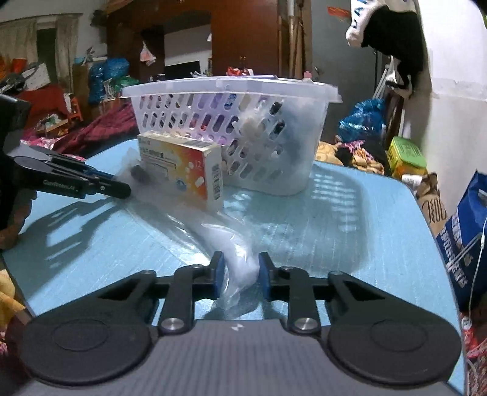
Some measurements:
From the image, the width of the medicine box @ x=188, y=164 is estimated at 0.060 metres.
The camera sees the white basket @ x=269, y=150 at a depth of 0.236 metres.
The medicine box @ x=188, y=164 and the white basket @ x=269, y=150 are 0.086 metres apart.
